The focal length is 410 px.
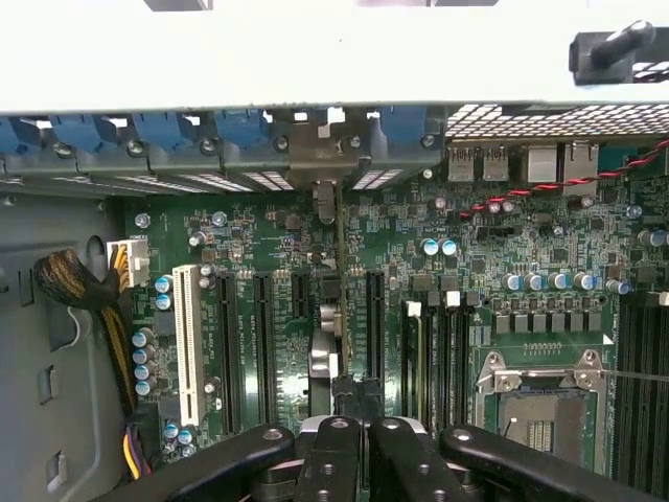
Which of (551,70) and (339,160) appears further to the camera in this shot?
(339,160)

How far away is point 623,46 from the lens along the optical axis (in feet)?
0.227

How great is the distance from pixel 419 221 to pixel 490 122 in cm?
7.5

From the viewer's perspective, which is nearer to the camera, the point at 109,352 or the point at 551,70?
the point at 551,70

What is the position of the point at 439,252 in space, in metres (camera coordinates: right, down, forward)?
(0.058, -0.002, 0.227)

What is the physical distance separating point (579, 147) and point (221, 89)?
18.5cm

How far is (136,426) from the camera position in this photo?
0.211 m

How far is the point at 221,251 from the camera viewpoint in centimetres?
22.5

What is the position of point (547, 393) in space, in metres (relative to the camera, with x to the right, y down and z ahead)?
(0.122, 0.079, 0.233)

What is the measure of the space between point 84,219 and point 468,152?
0.192 meters

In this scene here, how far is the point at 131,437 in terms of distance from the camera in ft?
0.677

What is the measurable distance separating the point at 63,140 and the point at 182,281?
0.385ft

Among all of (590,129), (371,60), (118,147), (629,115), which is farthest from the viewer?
(590,129)

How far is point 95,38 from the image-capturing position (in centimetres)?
7.1

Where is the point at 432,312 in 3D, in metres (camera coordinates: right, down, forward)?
(0.052, 0.029, 0.215)

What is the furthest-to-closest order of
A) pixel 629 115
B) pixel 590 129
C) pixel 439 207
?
pixel 439 207
pixel 590 129
pixel 629 115

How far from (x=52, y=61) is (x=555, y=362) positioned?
0.257m

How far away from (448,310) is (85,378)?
18.4 cm

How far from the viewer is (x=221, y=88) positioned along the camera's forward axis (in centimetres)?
7.2

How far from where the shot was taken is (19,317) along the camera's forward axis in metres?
0.155

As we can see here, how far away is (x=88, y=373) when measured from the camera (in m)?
0.199

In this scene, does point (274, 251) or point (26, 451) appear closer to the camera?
point (26, 451)

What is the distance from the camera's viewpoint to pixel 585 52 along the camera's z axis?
0.241 ft
